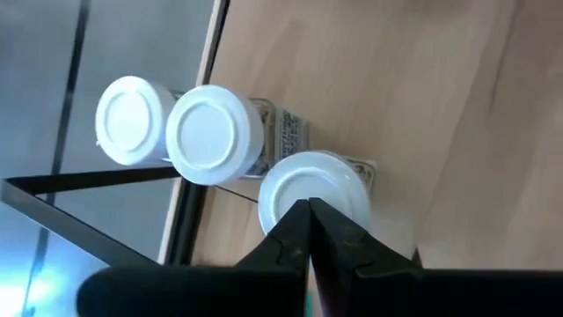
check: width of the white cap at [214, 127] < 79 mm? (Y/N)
Y
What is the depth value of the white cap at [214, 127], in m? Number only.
0.121
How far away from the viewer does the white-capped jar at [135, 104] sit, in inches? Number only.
5.3
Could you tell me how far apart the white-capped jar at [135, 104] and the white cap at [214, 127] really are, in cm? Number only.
4.4
